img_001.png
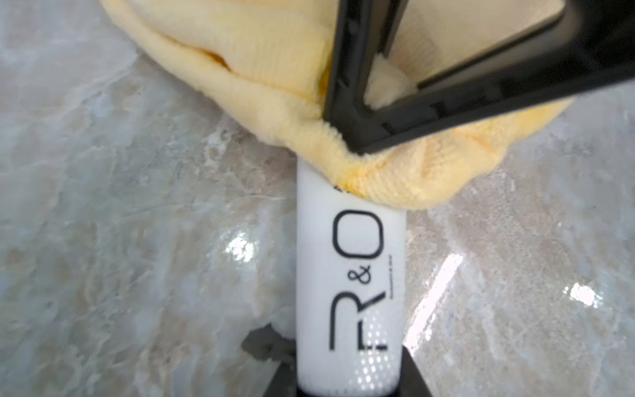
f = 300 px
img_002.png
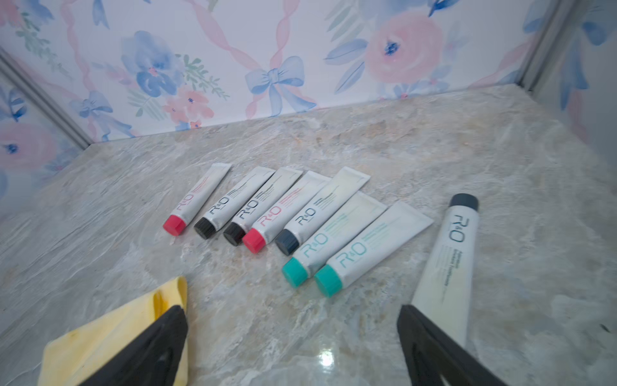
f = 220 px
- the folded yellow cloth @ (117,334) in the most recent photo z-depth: 23cm.
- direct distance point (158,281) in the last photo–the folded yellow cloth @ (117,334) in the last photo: 7cm.
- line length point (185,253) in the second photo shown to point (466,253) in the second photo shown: 36cm.
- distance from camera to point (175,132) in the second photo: 60cm.
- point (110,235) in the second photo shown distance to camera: 39cm.
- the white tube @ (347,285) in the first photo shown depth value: 8cm.
